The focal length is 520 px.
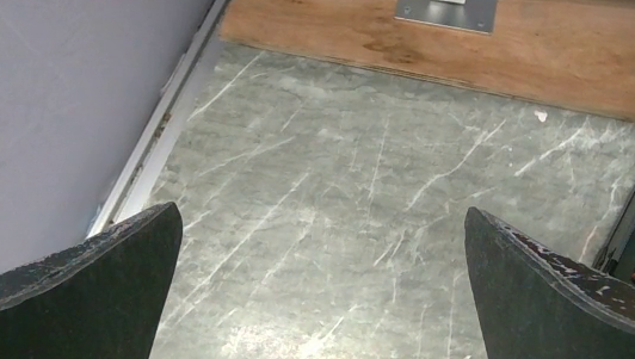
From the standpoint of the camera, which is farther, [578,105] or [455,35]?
[455,35]

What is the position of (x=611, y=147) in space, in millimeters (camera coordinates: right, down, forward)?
(268, -29, 454)

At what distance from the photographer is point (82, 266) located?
9.9 centimetres

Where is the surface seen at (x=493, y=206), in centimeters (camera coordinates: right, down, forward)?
(15.3, 2.4, 44.1)

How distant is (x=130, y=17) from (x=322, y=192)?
0.241 metres

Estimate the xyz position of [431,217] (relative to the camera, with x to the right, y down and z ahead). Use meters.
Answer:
(0.099, 0.033, 0.442)

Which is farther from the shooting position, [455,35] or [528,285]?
[455,35]

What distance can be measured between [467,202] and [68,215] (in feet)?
1.169

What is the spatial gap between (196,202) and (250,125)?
0.290 feet

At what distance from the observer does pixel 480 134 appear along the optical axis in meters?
0.470

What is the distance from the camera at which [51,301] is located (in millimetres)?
88

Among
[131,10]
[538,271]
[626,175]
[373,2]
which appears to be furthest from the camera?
[373,2]

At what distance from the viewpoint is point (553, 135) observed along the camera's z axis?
1.518 ft

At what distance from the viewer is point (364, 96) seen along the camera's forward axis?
0.497 metres

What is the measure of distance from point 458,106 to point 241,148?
209mm

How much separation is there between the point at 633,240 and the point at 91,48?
458 mm

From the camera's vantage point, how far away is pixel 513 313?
0.106 meters

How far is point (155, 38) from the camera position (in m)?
0.523

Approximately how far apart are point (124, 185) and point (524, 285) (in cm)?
46.2

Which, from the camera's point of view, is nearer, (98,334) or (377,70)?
(98,334)

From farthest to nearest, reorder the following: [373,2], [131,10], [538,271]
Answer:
[373,2], [131,10], [538,271]

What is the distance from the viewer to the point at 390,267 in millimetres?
428

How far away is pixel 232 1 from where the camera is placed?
1.783ft
